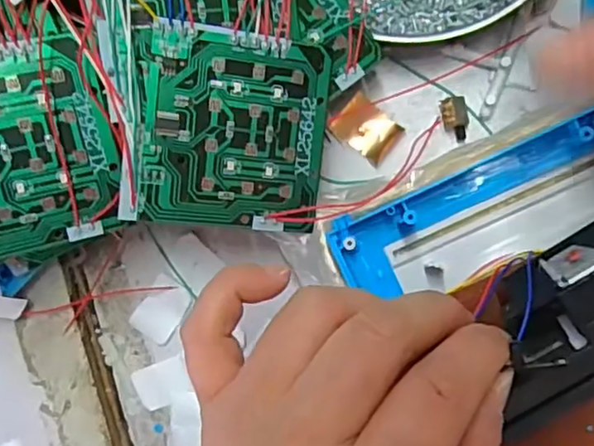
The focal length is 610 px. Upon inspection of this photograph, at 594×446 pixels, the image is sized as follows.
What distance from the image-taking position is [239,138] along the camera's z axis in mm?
229

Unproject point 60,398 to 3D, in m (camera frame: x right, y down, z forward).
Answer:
(-0.108, 0.080, 0.280)

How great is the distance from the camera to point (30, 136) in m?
0.218

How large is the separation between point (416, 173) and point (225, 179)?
7.6cm

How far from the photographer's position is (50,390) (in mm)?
281

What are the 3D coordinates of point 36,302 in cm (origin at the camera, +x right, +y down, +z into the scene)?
(-12.1, 3.7, 28.4)

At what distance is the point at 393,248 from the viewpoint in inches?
9.42

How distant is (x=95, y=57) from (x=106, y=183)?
46 mm

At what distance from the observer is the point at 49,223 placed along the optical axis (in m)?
0.225

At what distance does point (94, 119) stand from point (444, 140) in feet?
0.477

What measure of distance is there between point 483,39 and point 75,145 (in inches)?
6.85

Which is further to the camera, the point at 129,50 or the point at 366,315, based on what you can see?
the point at 129,50

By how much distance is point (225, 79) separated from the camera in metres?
0.225

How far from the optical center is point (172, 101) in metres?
0.220

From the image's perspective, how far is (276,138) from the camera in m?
0.233

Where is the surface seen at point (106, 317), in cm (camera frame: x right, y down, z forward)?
(-9.1, 4.5, 29.1)

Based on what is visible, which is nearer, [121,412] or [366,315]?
[366,315]

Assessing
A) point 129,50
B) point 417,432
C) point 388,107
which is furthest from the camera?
point 388,107

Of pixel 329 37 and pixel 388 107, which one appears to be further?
pixel 388 107

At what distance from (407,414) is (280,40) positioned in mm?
142

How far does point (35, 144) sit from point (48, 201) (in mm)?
21

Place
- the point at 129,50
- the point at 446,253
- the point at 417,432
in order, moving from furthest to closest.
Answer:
the point at 446,253, the point at 129,50, the point at 417,432

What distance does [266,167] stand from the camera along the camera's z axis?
0.233m
